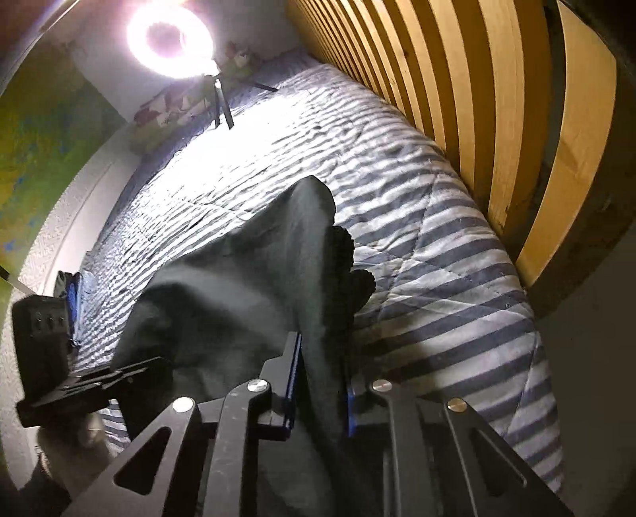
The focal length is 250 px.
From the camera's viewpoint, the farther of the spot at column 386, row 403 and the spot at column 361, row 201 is the spot at column 361, row 201.
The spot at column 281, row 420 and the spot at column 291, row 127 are 38cm apart.
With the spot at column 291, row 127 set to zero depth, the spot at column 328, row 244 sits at -21cm.
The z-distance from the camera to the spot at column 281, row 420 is 6cm.
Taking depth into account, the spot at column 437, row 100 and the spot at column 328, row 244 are 18cm apart.
